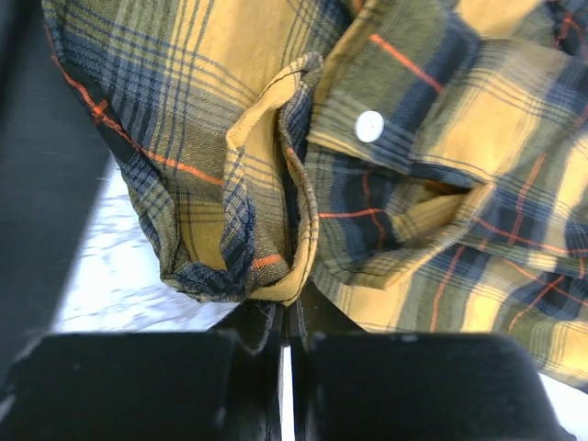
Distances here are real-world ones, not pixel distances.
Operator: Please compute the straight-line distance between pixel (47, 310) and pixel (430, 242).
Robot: 15.9 cm
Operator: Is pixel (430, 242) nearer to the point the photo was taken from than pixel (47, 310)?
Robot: Nope
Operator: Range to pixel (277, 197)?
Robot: 12.5 cm
